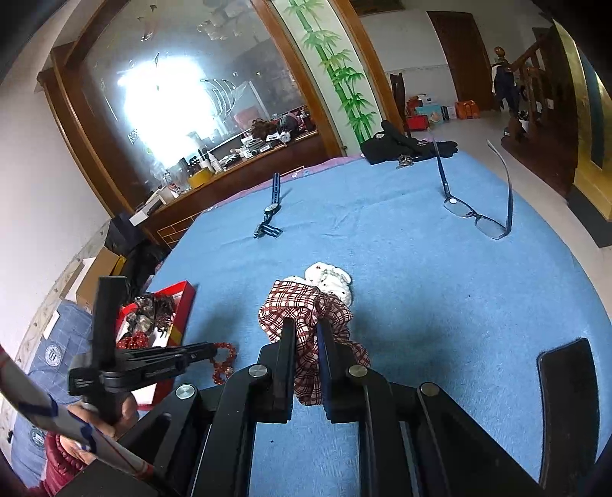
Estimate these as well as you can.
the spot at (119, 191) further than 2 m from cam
no
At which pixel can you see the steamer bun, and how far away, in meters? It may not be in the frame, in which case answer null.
null
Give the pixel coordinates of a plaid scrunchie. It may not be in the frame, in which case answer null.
(306, 313)
